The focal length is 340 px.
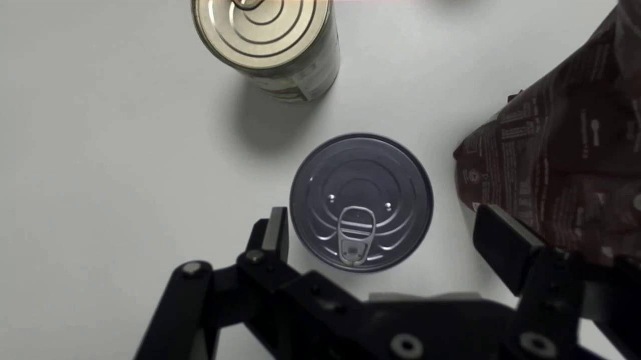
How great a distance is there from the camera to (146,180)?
30.3 centimetres

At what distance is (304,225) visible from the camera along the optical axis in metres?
0.184

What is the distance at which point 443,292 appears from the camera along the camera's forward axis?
27.8 cm

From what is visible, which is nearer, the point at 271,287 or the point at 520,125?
the point at 271,287

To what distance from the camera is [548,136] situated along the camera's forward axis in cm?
17.7

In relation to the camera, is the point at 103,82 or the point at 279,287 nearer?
the point at 279,287

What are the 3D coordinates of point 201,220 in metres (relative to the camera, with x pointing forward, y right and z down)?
(0.299, -0.100, 0.036)

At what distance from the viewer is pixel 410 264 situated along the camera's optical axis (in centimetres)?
28.0

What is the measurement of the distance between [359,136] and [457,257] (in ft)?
0.520

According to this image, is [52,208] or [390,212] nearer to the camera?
[390,212]

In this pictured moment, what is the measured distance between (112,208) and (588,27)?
0.413m

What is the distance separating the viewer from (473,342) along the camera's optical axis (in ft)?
0.249

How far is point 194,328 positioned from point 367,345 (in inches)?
1.62

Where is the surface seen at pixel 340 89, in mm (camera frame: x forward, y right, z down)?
(279, 21, -74)

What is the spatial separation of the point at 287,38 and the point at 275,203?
14.7 centimetres

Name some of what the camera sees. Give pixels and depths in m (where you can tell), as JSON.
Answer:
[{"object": "pull ring", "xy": [354, 245]}, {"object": "dark pouch", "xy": [561, 145], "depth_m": 0.170}]

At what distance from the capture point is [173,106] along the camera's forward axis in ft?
0.972

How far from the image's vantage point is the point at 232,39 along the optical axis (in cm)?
18.1
